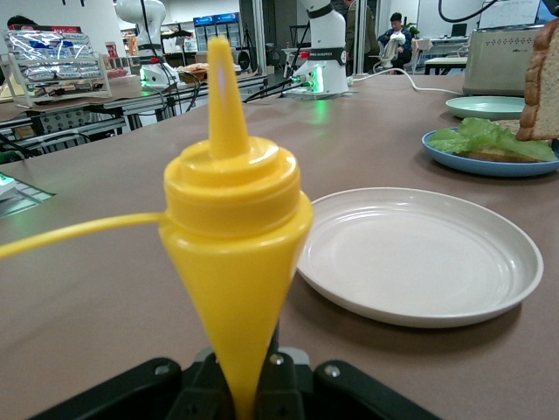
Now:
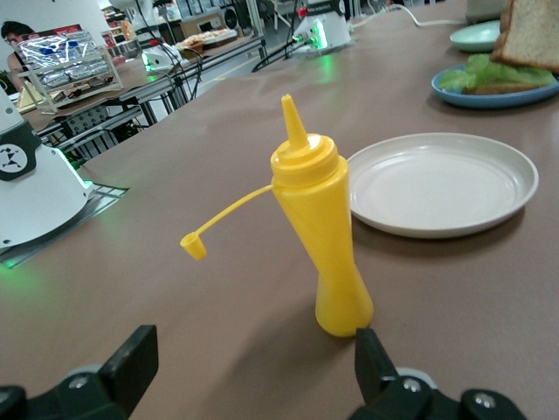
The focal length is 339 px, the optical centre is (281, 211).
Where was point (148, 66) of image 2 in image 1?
[144, 81]
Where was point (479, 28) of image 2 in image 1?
[476, 100]
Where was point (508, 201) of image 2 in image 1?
[501, 290]
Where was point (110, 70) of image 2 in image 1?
[101, 77]
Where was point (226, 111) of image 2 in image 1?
[202, 133]
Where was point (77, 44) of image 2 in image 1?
[72, 44]
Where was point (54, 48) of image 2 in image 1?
[46, 43]
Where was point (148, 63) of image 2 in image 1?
[144, 78]
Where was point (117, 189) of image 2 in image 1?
[44, 193]
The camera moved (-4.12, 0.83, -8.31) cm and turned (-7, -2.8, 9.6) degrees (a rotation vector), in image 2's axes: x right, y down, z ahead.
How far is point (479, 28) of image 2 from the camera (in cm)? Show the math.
Same point in image 1: (476, 100)
Lens distortion: small
Corrected for the turn = (476, 100) rotated by (7, 2.8, -9.6) degrees = (484, 12)
Parallax in y = 12 − 28 = -16 px
Pixels from centre = 12 − 211 = -199 px
Depth = (focal length × move down − pixels from centre × move ahead) / parallax = (339 × 0.83 − (-199) × (-8.31)) / (-16) = (281.37 − 1653.69) / (-16) = -1372.32 / (-16) = 85.8 cm
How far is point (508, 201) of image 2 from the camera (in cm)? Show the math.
Same point in image 1: (501, 290)
Lens distortion: small
Corrected for the turn = (501, 290) rotated by (7, 2.8, -9.6) degrees = (529, 210)
Parallax in x = 529 − 508 = 21 px
Pixels from centre = 529 − 281 = 248 px
Depth = (focal length × move right − pixels from centre × move ahead) / parallax = (339 × (-4.12) − 248 × (-8.31)) / 21 = (-1396.68 − (-2060.88)) / 21 = 664.2 / 21 = 31.6 cm
